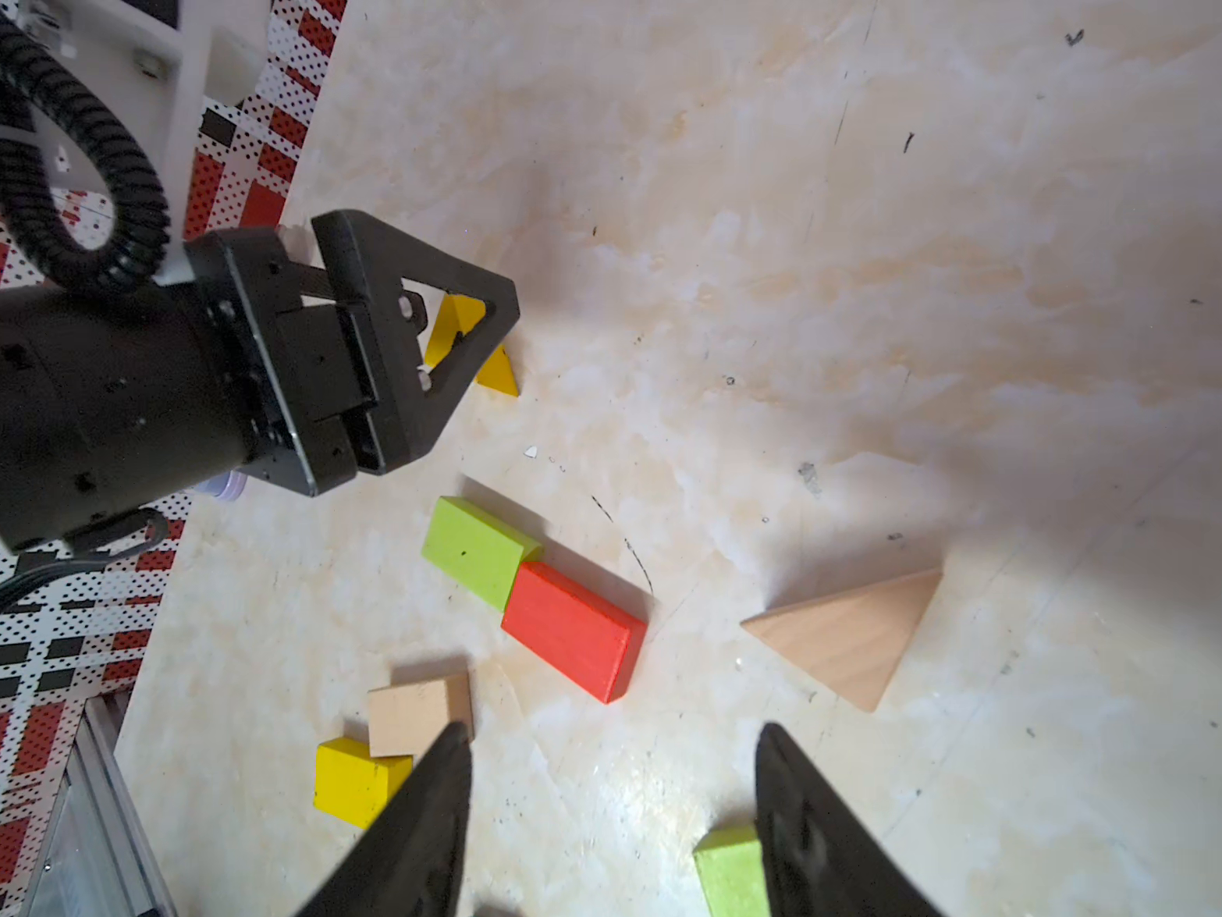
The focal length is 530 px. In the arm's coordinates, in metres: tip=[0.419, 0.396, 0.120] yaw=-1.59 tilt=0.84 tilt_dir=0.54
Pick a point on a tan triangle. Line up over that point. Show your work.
Tan triangle: at (845, 635)
Going straight down, the gripper lands at: (758, 678)
Gap right in the picture ≈ 0.033 m
Gap up in the picture ≈ 0.017 m
Picture right, in the arm's axes = (cos(yaw), sin(yaw)) = (cos(-1.59), sin(-1.59)) = (-0.019, -1.000)
Picture up, in the arm's axes = (-sin(yaw), cos(yaw)) = (1.000, -0.019)
Move = gap right × picture right + gap up × picture up = 0.033 × (-0.019, -1.000) + 0.017 × (1.000, -0.019) = (0.016, -0.033) m
Goal = tip + move = (0.419, 0.396) + (0.016, -0.033) = (0.435, 0.363) m
Distance to move = √(0.016² + (-0.033)²) = 0.037 m
Lined up before moving (within 0.02 m)? 0.037 ≥ 0.02, so no
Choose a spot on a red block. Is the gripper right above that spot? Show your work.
Red block: at (564, 622)
Going straight down, the gripper lands at: (758, 678)
Gap right in the picture ≈ -0.073 m
Gap up in the picture ≈ 0.016 m
Picture right, in the arm's axes = (cos(yaw), sin(yaw)) = (cos(-1.59), sin(-1.59)) = (-0.019, -1.000)
Picture up, in the arm's axes = (-sin(yaw), cos(yaw)) = (1.000, -0.019)
Move = gap right × picture right + gap up × picture up = -0.073 × (-0.019, -1.000) + 0.016 × (1.000, -0.019) = (0.017, 0.073) m
Goal = tip + move = (0.419, 0.396) + (0.017, 0.073) = (0.436, 0.469) m
Distance to move = √(0.017² + 0.073²) = 0.075 m
Lined up (within 0.02 m)? 0.075 ≥ 0.02, so no
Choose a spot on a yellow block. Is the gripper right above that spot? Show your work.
Yellow block: at (357, 785)
Going straight down, the gripper lands at: (758, 678)
Gap right in the picture ≈ -0.202 m
Gap up in the picture ≈ -0.064 m
Picture right, in the arm's axes = (cos(yaw), sin(yaw)) = (cos(-1.59), sin(-1.59)) = (-0.019, -1.000)
Picture up, in the arm's axes = (-sin(yaw), cos(yaw)) = (1.000, -0.019)
Move = gap right × picture right + gap up × picture up = -0.202 × (-0.019, -1.000) + (-0.064) × (1.000, -0.019) = (-0.060, 0.203) m
Goal = tip + move = (0.419, 0.396) + (-0.060, 0.203) = (0.359, 0.599) m
Distance to move = √((-0.060)² + 0.203²) = 0.212 m
Lined up (within 0.02 m)? 0.212 ≥ 0.02, so no
